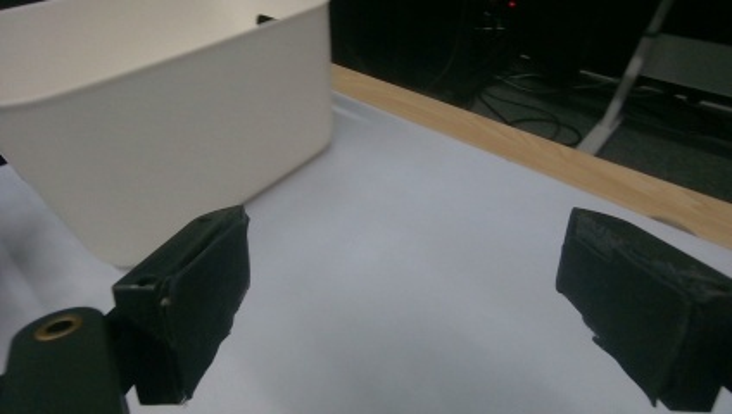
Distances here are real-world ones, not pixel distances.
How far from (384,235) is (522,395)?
0.149 m

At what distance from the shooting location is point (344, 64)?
5.254 ft

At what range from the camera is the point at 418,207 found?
0.337m

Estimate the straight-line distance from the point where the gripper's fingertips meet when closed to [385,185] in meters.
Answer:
0.248

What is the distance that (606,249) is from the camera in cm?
7.5

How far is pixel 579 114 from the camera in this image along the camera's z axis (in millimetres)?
1640

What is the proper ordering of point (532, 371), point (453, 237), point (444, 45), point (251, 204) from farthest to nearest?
point (444, 45) > point (251, 204) > point (453, 237) > point (532, 371)

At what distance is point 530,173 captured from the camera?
370mm

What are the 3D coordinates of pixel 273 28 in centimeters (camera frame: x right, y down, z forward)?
(-6.5, -12.7, 26.7)

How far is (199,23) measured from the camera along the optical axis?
15.74 inches

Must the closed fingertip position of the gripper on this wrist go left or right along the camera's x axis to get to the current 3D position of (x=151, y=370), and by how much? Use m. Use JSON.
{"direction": "left", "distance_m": 0.046}

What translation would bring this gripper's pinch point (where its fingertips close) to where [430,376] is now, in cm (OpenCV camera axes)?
(3.2, 9.9, 11.8)

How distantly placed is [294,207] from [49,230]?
0.211 metres

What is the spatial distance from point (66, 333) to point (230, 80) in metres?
0.234

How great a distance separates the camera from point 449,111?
1.637 ft

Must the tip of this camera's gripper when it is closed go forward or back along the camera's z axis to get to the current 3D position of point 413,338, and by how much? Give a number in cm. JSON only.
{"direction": "forward", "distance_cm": 13.6}

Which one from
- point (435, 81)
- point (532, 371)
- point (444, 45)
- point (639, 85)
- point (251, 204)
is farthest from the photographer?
point (639, 85)

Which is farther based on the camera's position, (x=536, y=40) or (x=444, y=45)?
(x=536, y=40)

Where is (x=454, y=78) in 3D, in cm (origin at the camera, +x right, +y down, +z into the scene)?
(36.7, -52.3, 153.0)

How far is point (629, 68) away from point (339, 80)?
132.3cm

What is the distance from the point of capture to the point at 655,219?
0.352 metres

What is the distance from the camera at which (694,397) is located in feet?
0.199

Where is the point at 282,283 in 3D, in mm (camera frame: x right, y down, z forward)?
(-62, 58, 281)

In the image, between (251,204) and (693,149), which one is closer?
(251,204)

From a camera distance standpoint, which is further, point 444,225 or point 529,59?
point 529,59

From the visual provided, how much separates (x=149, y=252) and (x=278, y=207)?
0.353 ft

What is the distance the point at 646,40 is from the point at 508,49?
66.3cm
